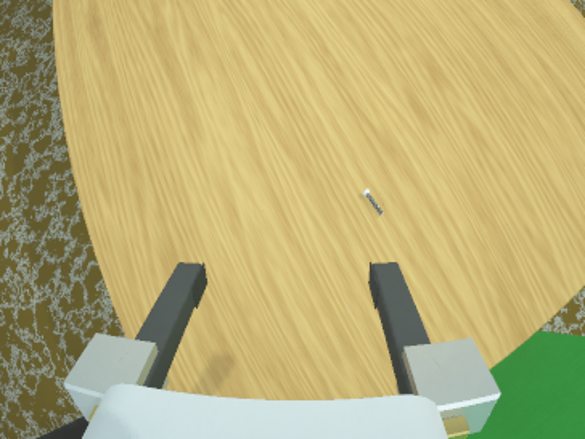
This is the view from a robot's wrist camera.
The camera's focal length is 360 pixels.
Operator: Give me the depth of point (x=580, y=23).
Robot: About 309 millimetres
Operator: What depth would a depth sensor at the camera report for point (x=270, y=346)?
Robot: About 270 millimetres
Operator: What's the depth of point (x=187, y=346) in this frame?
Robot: About 272 millimetres
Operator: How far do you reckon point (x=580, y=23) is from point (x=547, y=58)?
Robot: About 117 millimetres
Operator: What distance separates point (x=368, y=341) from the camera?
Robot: About 267 millimetres
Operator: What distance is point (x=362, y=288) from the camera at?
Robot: About 274 millimetres
